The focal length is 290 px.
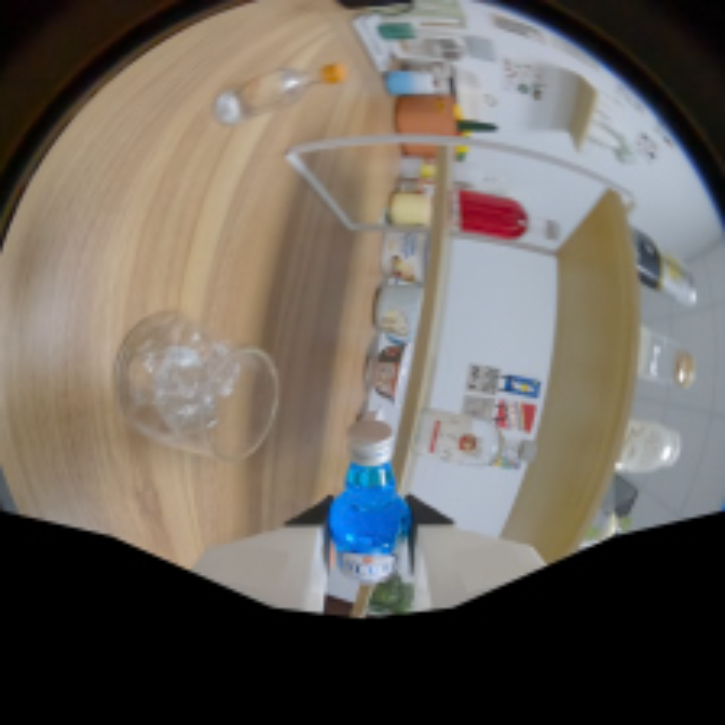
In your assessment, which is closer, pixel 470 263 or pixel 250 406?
pixel 250 406

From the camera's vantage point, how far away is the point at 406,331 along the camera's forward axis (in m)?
0.591

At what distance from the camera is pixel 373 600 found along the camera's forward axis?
0.194 meters

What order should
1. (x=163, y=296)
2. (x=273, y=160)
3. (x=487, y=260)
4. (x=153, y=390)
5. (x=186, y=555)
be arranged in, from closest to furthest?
(x=153, y=390) < (x=163, y=296) < (x=186, y=555) < (x=273, y=160) < (x=487, y=260)

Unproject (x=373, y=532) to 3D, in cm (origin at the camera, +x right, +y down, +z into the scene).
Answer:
(0.4, 6.6, 9.7)

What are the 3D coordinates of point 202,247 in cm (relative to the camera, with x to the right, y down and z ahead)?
(-11.6, -8.4, 16.7)

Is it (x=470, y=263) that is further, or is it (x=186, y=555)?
(x=470, y=263)

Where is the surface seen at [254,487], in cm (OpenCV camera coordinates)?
(-12.3, 13.9, 28.2)

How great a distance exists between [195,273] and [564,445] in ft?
1.201

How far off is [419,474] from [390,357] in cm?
168.3

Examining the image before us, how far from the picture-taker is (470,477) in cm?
188.7

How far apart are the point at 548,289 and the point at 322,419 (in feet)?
6.682

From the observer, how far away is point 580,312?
0.767ft

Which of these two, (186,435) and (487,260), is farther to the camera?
(487,260)

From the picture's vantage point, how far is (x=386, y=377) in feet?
1.893

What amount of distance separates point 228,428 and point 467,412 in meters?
1.957

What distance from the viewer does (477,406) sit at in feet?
6.179

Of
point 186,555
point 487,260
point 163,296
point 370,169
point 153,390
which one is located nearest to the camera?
point 153,390

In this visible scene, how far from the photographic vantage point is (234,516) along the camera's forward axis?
0.816 ft

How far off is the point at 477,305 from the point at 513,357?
1.479ft

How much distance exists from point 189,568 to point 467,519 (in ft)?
7.320

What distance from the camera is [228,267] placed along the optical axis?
19.9cm

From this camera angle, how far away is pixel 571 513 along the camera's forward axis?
0.169 m
